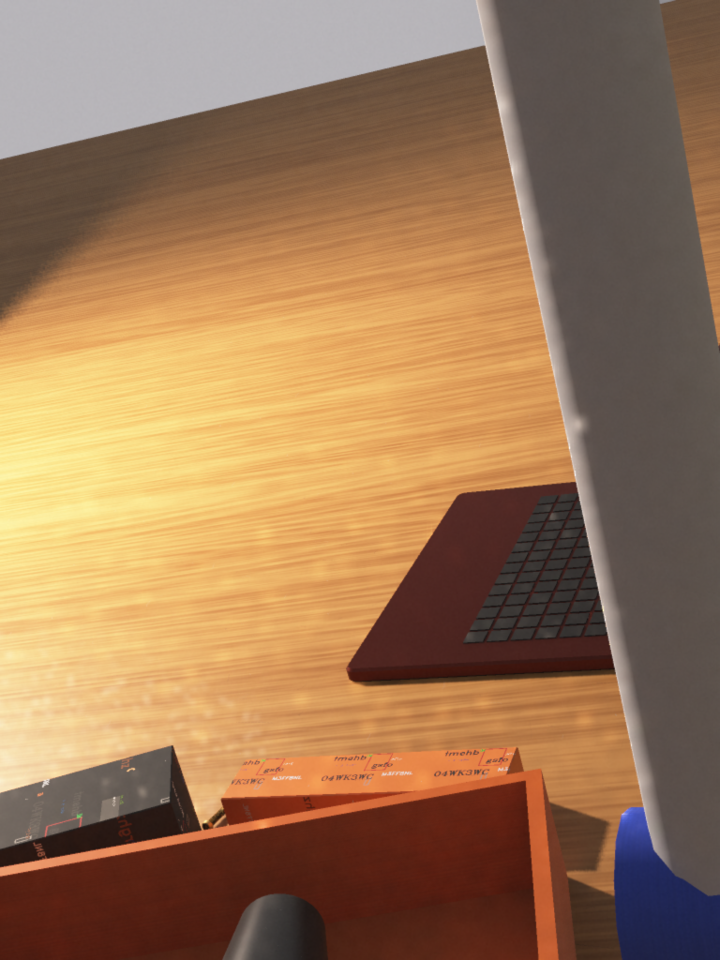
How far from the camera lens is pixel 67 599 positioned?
1.49 metres

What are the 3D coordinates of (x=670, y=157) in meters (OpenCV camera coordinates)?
(0.091, -0.094, 0.450)

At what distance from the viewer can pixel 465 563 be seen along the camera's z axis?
1.30 meters

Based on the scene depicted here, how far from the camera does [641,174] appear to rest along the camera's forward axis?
1.460 feet

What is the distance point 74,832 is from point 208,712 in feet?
0.84

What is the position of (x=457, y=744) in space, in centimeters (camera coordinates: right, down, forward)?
(6.7, 18.3, 106.2)

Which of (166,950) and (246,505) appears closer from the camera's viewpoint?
(166,950)

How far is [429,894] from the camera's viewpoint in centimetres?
89.6

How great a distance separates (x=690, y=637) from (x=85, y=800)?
1.920 feet

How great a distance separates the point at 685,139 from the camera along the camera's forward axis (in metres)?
2.78

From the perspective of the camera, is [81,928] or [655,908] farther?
[81,928]

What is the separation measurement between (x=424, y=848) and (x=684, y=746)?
40.5cm

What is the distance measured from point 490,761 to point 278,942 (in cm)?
21.4

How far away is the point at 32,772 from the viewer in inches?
46.48

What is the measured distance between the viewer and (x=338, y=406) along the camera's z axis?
72.27 inches

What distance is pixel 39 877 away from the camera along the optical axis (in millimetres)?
908

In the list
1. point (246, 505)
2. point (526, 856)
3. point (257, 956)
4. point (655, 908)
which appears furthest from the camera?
point (246, 505)

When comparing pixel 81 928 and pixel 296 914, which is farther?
pixel 81 928

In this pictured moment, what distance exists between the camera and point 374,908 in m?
0.90

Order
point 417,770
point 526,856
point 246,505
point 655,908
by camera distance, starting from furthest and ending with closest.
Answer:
point 246,505, point 417,770, point 526,856, point 655,908

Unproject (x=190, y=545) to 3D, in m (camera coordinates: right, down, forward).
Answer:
(-0.169, 0.065, 1.538)

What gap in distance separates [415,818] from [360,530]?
0.60m

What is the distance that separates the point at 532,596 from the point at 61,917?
46.2 cm
